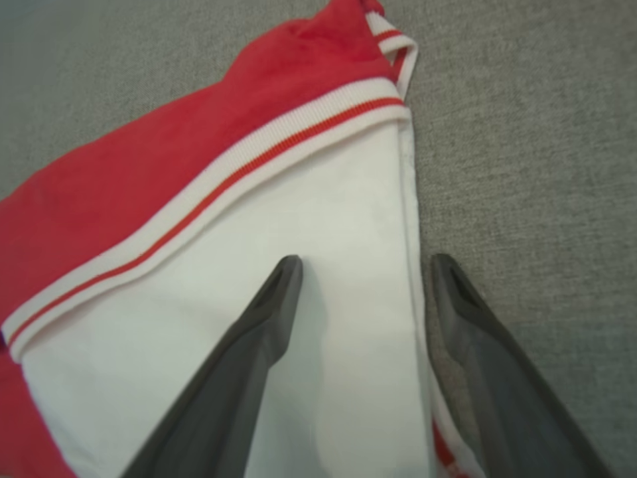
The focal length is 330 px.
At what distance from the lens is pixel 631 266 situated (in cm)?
7.2

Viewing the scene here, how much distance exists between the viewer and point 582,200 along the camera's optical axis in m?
0.078

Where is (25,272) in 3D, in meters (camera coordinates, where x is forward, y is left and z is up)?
(0.172, 0.144, -0.017)

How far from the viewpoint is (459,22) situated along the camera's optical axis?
101 millimetres

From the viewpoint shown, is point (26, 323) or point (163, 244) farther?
point (26, 323)

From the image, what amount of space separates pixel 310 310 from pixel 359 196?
0.040 m

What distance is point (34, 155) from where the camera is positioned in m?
0.199

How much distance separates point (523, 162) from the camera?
3.37 inches

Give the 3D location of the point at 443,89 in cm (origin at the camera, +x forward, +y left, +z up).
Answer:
(9.9, -4.0, 4.7)

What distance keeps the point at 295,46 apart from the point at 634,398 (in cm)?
14.2

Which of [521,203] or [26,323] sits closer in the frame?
[521,203]

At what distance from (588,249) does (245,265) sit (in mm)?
104

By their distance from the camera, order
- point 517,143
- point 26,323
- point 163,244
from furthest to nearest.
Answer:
point 26,323, point 163,244, point 517,143

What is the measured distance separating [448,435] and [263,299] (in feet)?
0.204

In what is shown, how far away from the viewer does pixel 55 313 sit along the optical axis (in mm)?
153

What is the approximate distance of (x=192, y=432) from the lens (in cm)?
5.9

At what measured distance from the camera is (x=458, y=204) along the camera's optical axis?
0.091m

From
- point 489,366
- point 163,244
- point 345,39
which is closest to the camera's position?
point 489,366

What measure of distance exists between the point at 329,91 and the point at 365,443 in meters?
0.107

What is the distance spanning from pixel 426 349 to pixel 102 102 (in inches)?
7.76

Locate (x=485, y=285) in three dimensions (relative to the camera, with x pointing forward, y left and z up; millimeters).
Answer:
(85, -46, -13)

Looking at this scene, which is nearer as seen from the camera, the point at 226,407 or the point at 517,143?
the point at 226,407

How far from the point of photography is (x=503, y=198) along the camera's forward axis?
0.086m
